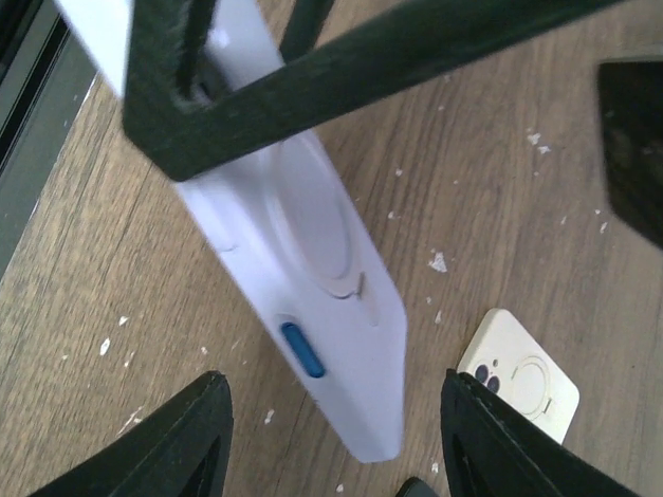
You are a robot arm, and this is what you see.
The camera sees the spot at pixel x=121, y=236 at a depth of 218 mm.
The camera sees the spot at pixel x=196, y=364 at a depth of 236 mm.
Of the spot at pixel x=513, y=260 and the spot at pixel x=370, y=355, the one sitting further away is the spot at pixel x=513, y=260.
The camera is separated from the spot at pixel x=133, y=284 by 221 mm.
